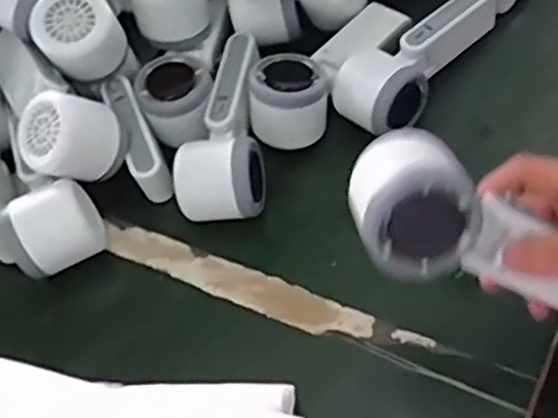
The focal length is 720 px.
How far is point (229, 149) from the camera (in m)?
0.525
